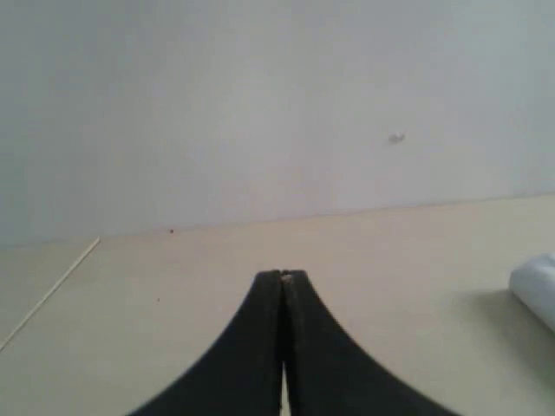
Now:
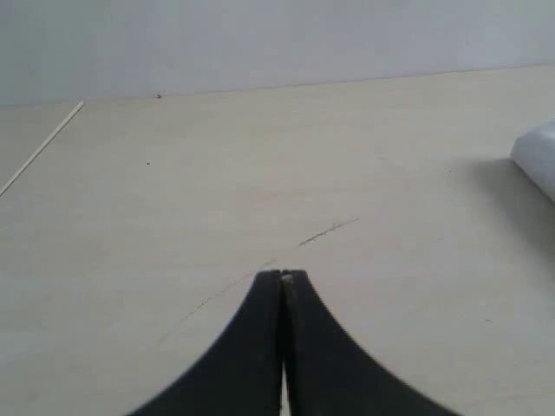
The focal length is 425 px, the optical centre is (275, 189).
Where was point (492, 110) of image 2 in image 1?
[485, 240]
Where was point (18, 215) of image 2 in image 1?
[30, 357]
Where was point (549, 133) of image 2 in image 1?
[540, 265]
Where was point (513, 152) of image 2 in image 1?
[511, 283]
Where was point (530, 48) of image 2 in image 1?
[513, 181]
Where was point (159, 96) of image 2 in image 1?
[171, 231]
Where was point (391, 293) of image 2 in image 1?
out of view
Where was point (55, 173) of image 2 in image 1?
[68, 312]
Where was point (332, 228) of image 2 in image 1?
hidden
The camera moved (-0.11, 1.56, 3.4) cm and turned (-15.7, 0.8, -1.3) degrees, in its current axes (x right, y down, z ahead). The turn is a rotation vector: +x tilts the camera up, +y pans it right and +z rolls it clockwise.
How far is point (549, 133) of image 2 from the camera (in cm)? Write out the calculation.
Match in image 1: (540, 265)
Lens distortion: small
Without the rotation = (540, 265) rotated by (15.7, -0.8, 1.3) degrees = (528, 153)
Parallax in x = 528 − 549 = -21 px
Pixels from centre = 528 − 275 = 253 px
Depth = (focal length × move right − pixels from centre × move ahead) ÷ parallax = (425 × (-0.11) − 253 × 3.4) ÷ (-21) = (-46.75 − 860.2) ÷ (-21) = -906.95 ÷ (-21) = 43.2 cm
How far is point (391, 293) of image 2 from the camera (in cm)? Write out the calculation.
Match in image 1: out of view, so can't triangulate
Depth by eye ≈ 32.8 cm
